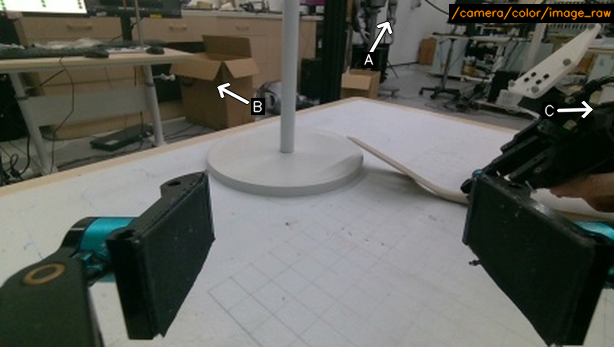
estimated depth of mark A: 359.5 centimetres
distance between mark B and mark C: 218.3 centimetres
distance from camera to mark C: 26.7 centimetres
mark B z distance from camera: 219.8 centimetres
